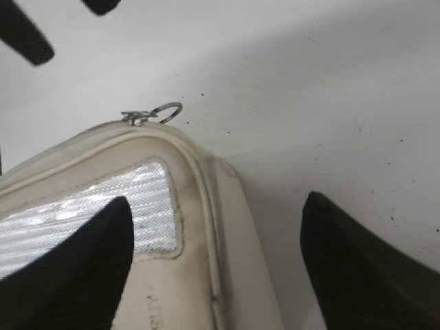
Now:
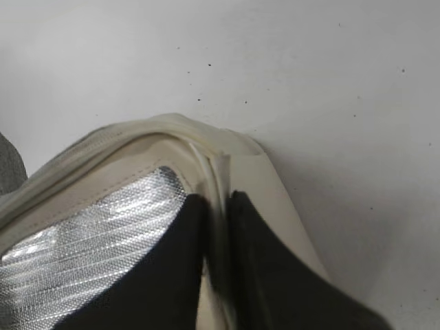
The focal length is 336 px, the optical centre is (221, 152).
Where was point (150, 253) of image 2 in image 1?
on the gripper
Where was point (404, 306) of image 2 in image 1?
hidden
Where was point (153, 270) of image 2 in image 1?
on the gripper
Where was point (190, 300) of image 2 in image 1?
on the gripper
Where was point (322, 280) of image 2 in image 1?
on the gripper
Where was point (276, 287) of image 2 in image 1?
on the gripper
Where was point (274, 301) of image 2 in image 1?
on the gripper
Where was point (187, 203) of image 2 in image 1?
on the gripper
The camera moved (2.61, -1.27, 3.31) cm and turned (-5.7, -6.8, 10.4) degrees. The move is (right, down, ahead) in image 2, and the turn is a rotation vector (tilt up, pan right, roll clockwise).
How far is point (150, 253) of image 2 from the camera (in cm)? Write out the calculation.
Same point in image 1: it moves with the camera, so can't triangulate
Depth by eye: about 8.2 cm
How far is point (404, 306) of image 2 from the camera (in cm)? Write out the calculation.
Same point in image 1: hidden, so can't triangulate
Depth by eye: about 16.3 cm
